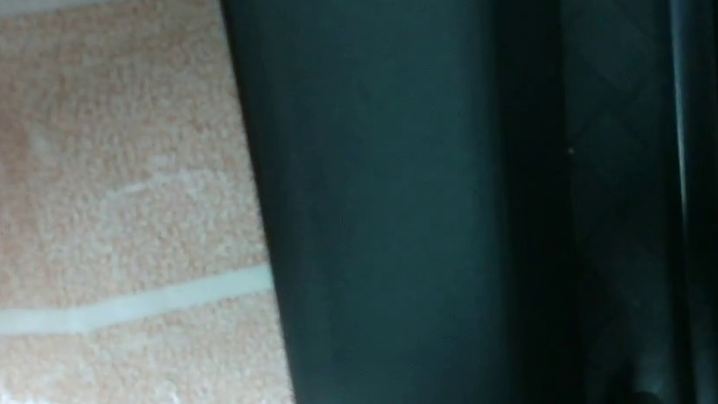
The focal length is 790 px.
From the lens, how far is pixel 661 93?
0.099 metres

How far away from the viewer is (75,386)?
11.7cm

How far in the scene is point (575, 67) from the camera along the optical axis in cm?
9.9

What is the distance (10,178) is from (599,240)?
3.08 inches

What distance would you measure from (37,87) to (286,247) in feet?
0.157

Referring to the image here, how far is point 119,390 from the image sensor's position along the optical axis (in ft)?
0.383

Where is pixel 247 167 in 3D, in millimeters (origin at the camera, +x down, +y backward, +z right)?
(-5, -110, -15)

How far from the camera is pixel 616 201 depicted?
101mm

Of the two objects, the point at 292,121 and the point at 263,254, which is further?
the point at 263,254

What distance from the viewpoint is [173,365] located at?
0.380 ft

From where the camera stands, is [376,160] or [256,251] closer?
[376,160]

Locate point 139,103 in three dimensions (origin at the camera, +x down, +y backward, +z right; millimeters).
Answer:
(-13, -108, -29)

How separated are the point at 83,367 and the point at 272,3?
0.067 meters

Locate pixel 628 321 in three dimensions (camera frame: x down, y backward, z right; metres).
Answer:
(0.016, -0.103, 0.036)

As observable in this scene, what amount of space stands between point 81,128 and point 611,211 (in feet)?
0.231

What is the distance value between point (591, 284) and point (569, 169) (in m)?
0.016

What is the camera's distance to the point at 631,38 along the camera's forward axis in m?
0.098

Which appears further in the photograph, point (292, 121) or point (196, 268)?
point (196, 268)

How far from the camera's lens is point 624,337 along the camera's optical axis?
10.3 centimetres

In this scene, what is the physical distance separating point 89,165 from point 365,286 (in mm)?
49

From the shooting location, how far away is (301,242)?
79 millimetres
